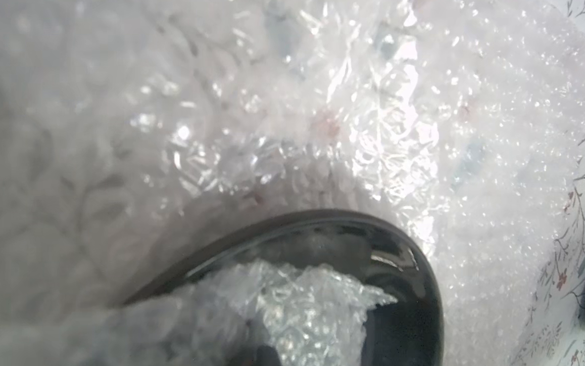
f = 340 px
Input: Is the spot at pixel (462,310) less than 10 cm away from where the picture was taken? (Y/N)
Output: N
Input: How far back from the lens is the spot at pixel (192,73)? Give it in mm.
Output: 68 mm, roughly.
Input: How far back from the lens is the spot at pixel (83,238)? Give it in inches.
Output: Estimated at 2.5 in.
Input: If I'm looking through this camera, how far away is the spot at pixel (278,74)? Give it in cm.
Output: 8.0 cm or so.
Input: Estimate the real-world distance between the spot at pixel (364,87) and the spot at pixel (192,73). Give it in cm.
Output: Around 4.9 cm.
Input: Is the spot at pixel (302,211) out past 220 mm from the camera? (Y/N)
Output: N
